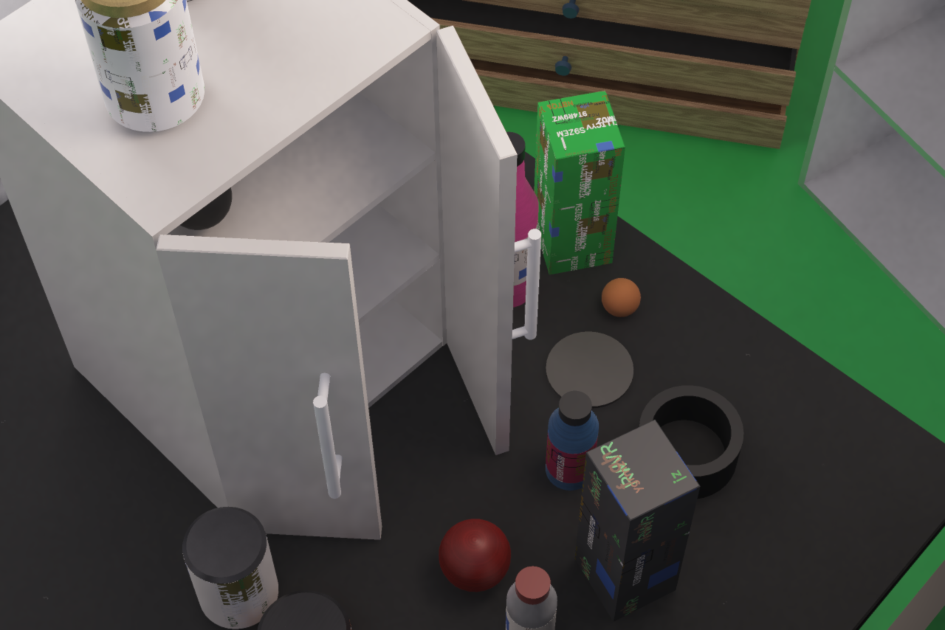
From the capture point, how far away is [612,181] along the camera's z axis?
64.86 inches

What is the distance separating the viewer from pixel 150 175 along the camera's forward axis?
4.091 feet

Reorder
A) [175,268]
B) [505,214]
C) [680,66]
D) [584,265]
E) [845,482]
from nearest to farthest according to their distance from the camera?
[175,268] < [505,214] < [845,482] < [584,265] < [680,66]

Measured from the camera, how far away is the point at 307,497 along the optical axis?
60.17 inches

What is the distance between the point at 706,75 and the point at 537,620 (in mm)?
1465

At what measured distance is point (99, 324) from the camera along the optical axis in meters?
1.509

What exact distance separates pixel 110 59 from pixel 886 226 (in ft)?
5.817

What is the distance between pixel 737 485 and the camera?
1626mm

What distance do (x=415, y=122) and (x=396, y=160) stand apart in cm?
3.6

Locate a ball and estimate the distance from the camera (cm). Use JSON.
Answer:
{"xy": [621, 297], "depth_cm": 170.2}

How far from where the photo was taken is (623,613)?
154.4 cm

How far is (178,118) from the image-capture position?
4.133 feet

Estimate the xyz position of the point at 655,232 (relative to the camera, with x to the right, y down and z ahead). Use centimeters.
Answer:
(29.5, -13.3, 272.4)

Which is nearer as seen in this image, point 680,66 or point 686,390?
point 686,390

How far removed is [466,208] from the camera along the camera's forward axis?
1.419 metres

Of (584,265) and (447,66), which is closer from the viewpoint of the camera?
(447,66)

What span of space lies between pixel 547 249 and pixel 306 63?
499mm

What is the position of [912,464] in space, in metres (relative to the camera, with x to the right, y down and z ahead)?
(0.428, 0.145, 1.638)
